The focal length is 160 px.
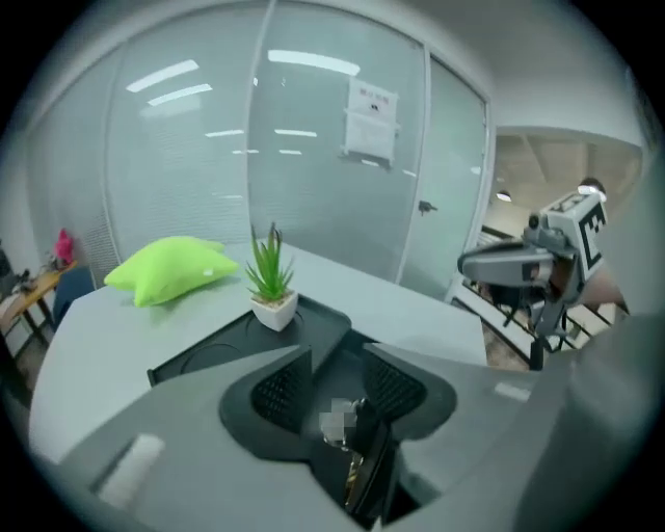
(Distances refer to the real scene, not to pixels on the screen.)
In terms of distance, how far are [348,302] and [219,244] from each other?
480 millimetres

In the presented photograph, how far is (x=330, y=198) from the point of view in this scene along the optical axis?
851 millimetres

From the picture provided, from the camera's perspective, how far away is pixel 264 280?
179 millimetres

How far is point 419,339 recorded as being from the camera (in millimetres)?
284

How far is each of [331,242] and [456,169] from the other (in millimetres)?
1230

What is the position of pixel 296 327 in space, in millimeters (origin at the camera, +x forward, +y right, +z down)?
(213, -54, 87)

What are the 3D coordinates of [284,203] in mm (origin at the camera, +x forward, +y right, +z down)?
(795, -273, -351)

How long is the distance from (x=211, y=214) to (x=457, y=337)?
112.0cm

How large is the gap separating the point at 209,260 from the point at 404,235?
115.4 centimetres

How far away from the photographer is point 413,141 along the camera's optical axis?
0.80m

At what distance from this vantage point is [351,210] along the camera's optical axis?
2.995 ft

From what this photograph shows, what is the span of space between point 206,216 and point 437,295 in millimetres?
2198

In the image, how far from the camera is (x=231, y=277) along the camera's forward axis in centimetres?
42.2

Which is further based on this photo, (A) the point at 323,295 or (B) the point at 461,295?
(B) the point at 461,295

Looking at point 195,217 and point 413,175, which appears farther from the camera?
point 413,175

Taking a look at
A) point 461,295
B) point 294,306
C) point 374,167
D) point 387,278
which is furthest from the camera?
point 461,295

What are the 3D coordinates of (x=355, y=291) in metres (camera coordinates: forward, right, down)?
(0.425, 0.059, 0.066)

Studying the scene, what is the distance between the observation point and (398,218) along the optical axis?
1021 millimetres

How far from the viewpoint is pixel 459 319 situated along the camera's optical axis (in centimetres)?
33.4

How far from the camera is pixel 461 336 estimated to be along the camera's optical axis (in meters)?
0.28

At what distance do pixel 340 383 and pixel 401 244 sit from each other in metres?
1.11

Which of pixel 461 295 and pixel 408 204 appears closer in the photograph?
pixel 408 204

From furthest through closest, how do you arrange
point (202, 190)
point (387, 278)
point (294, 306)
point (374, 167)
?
point (387, 278) > point (374, 167) > point (202, 190) > point (294, 306)
